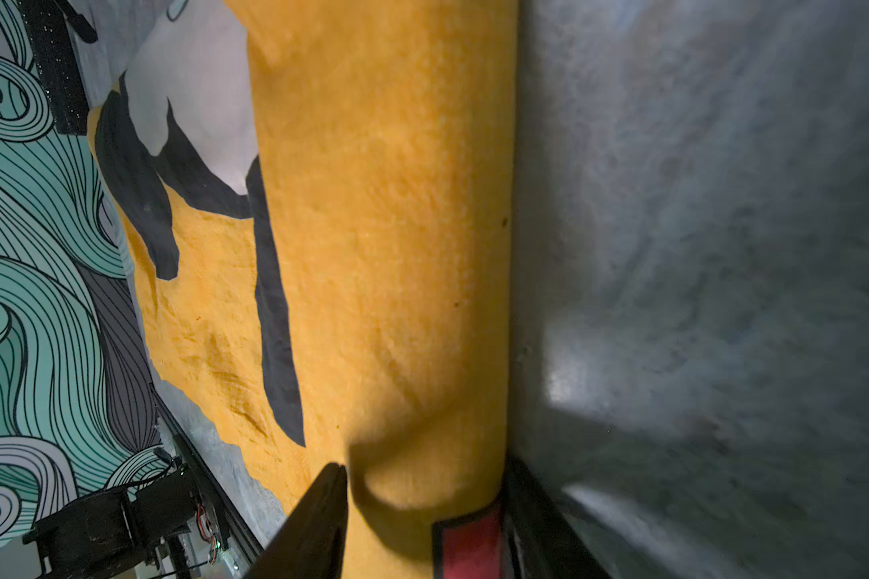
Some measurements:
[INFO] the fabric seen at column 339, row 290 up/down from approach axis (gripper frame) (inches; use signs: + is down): -1.9
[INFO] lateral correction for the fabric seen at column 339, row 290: left
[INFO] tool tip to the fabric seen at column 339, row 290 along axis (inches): 0.6
